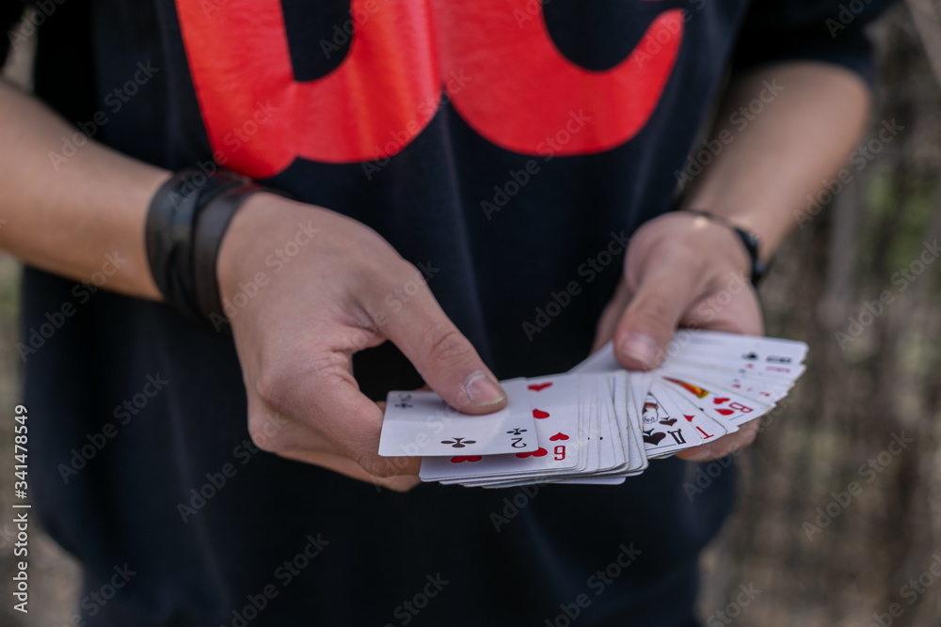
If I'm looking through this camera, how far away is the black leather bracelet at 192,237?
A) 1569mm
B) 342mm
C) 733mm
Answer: B) 342mm
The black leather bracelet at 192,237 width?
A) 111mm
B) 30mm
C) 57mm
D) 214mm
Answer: B) 30mm
